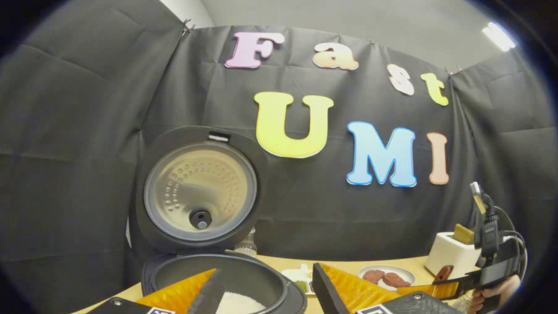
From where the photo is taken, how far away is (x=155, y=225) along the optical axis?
0.289m

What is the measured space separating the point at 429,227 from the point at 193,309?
1171mm

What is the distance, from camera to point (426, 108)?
2.892ft

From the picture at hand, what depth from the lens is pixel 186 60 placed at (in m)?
0.926

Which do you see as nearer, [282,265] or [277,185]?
[282,265]

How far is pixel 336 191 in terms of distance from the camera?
823 mm

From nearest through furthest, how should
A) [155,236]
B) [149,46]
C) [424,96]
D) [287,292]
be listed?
[287,292] → [155,236] → [149,46] → [424,96]

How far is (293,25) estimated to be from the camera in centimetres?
119.2

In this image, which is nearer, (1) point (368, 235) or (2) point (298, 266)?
(2) point (298, 266)

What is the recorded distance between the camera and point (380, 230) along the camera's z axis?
793 millimetres

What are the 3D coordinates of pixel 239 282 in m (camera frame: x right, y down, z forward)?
(-0.082, 0.307, 0.340)

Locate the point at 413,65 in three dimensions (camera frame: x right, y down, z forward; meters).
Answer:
(0.910, -0.718, 0.957)

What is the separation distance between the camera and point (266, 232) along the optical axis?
31.20 inches

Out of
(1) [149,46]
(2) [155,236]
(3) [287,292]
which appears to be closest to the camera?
(3) [287,292]

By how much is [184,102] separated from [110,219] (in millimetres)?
694

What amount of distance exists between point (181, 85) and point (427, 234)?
160.2cm

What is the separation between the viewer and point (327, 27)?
1.191 metres

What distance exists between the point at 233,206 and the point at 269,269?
16.7cm

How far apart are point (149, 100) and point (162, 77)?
0.621 ft

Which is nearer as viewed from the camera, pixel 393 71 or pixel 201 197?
pixel 201 197

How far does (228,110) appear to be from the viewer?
879mm

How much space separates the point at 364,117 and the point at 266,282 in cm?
87.0

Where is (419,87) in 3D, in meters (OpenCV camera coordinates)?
(0.861, -0.500, 0.912)
